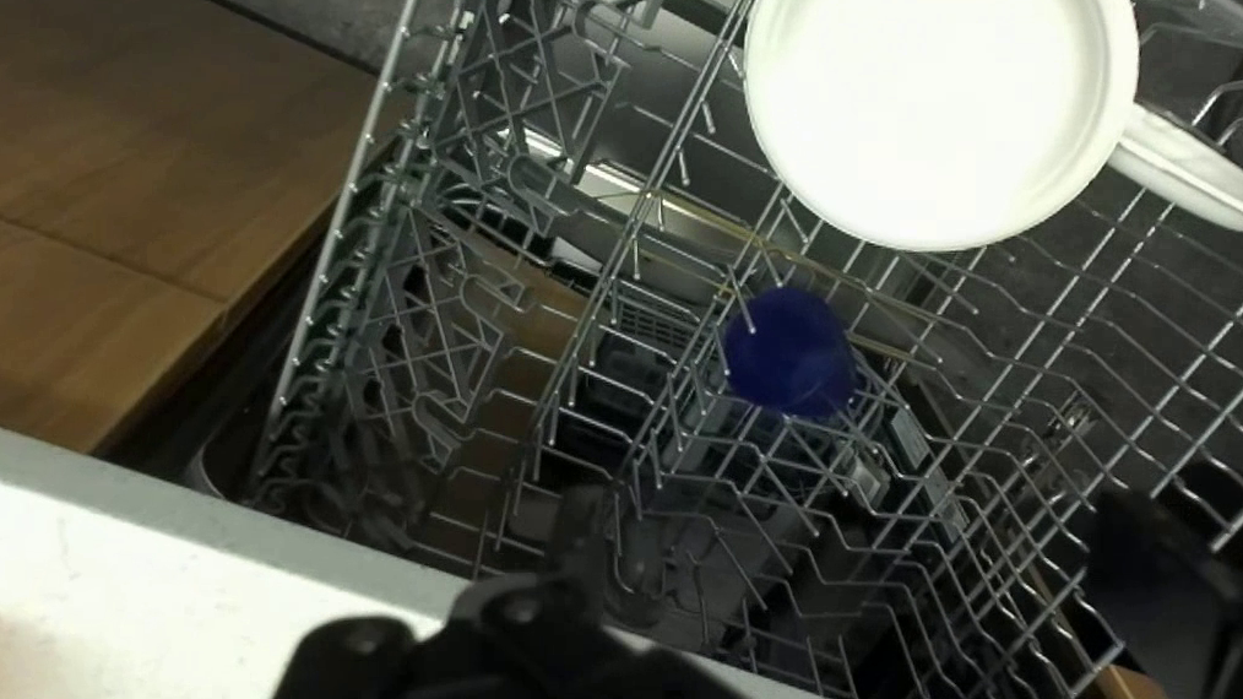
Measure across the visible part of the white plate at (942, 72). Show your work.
Actual span: about 17.6 cm
Edge pixels: (748, 107), (1129, 107)
Apparent span = 1129 - 748 = 381 px
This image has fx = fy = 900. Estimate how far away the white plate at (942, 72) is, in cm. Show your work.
Distance = focal length * actual span / apparent span = 900 * 17.6 / 381 = 41.6 cm
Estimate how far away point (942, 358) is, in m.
0.636
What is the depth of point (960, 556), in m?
0.707
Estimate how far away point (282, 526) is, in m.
0.361
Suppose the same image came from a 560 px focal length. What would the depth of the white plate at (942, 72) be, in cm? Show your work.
Distance = focal length * actual span / apparent span = 560 * 17.6 / 381 = 25.9 cm
